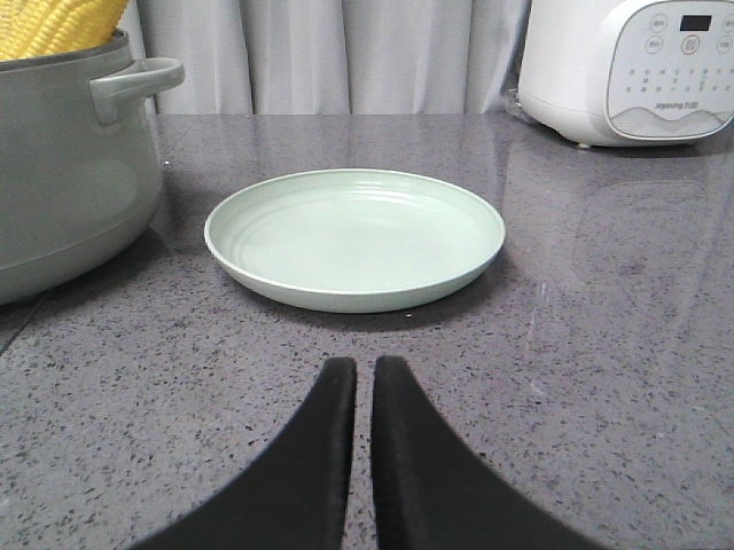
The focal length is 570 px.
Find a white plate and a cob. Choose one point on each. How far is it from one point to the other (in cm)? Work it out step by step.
White plate: pixel (348, 241), depth ~ 40.5 cm
Cob: pixel (47, 28), depth ~ 33.3 cm
Gap across the image ~ 20.9 cm
Depth gap = 40.5 - 33.3 = 7.2 cm
Straight-line distance = sqrt(gap across the image**2 + depth gap**2) = sqrt(20.9**2 + 7.2**2) = 22.1 cm
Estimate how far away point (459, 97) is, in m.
0.769
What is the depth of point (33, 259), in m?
0.305
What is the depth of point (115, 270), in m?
0.375
